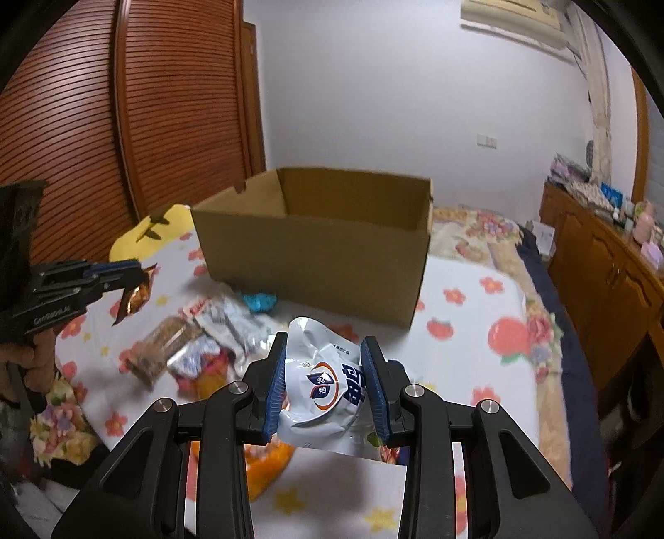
is pixel x=221, y=377 further away than 0.1m from cam
yes

What's the depth to pixel x=316, y=78?
1.646m

distance from camera to pixel x=314, y=494?
0.140m

Pick the farther one: pixel x=321, y=399 or pixel x=381, y=128.
pixel x=381, y=128

